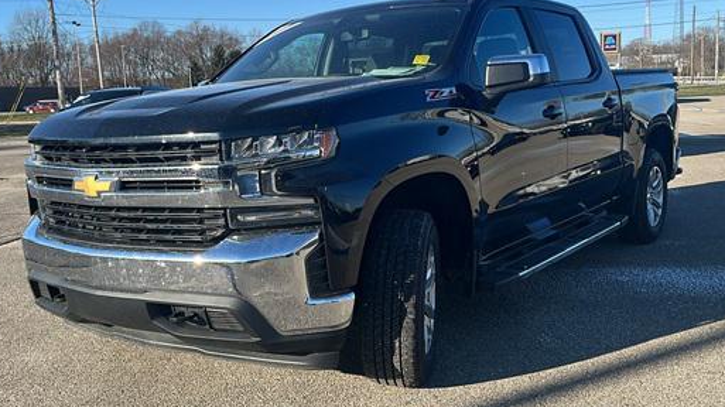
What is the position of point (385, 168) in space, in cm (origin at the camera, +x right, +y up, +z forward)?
(10, 15, 307)

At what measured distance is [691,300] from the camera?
470 cm

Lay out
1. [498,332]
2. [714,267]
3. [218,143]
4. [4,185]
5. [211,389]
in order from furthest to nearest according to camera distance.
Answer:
[4,185] → [714,267] → [498,332] → [211,389] → [218,143]

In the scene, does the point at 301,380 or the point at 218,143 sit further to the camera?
the point at 301,380

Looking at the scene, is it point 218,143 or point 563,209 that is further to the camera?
point 563,209

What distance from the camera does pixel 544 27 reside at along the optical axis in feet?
16.3

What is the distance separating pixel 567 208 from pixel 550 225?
0.87ft

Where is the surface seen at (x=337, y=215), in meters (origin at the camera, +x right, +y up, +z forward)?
(-0.10, -0.05, 2.87)

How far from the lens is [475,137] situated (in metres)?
3.71

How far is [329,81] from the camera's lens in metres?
3.66

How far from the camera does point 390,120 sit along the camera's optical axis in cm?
320

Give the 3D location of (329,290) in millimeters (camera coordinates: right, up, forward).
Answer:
(-131, -349, 2912)

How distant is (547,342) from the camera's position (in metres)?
4.02

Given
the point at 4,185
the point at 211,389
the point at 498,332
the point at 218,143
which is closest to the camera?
the point at 218,143

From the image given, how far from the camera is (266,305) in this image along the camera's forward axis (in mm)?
2843

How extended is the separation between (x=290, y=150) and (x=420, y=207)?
39.2 inches

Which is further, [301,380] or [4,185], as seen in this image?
[4,185]

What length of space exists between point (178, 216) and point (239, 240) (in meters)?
0.30

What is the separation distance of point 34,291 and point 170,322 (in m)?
1.00

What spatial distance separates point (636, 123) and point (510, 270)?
2.49 metres

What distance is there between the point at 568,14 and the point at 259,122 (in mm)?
3447

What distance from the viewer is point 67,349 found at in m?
4.17

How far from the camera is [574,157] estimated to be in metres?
4.79
